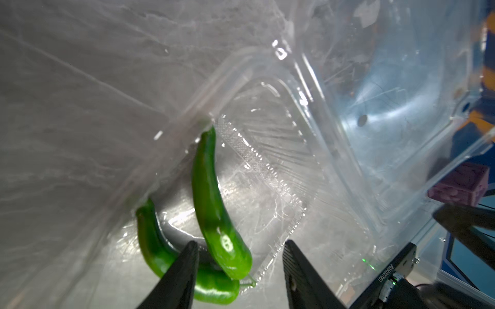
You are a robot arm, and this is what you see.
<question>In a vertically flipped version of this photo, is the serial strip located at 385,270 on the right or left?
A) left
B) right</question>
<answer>B)</answer>
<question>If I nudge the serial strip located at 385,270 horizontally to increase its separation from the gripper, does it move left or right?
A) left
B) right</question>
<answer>B)</answer>
